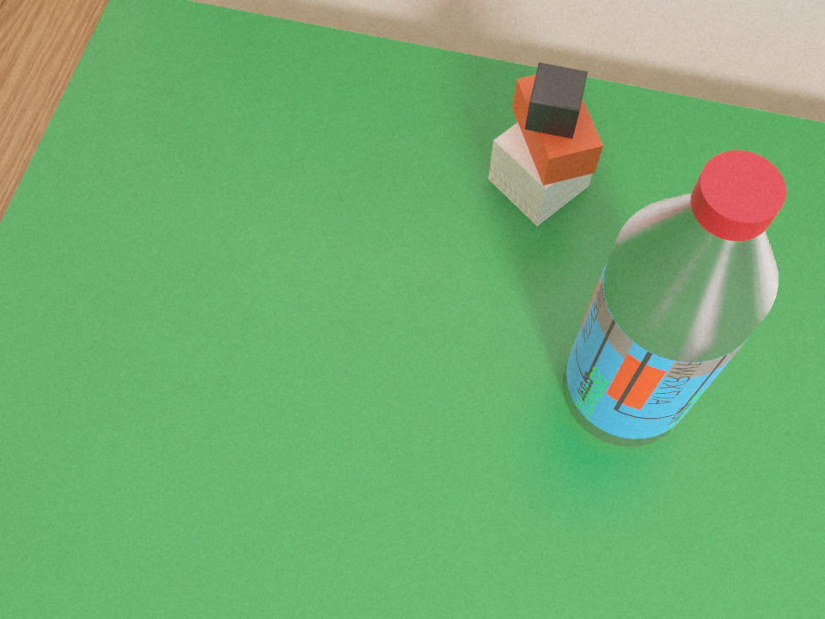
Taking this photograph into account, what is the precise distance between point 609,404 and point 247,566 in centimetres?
19.9

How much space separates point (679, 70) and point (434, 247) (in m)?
0.26

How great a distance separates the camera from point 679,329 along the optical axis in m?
0.37

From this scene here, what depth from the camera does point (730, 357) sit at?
1.336ft

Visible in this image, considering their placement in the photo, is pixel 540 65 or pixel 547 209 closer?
pixel 540 65

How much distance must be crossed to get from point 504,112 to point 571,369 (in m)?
0.19

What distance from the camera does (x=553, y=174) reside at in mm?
515

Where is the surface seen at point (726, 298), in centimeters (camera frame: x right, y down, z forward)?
(12.0, -0.4, 36.2)

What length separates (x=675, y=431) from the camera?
510mm

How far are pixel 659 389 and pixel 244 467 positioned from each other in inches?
8.64

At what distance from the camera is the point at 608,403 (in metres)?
0.46

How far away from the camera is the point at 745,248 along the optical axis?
34.9cm

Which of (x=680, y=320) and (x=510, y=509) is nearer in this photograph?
(x=680, y=320)

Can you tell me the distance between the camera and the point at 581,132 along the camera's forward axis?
1.663 ft

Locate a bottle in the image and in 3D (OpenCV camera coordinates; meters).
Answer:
[676,302], at (0.103, -0.003, 0.367)

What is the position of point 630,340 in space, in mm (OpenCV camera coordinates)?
(92, 13, 399)

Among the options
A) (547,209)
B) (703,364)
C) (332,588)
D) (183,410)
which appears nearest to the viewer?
(703,364)

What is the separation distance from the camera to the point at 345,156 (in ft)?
1.91
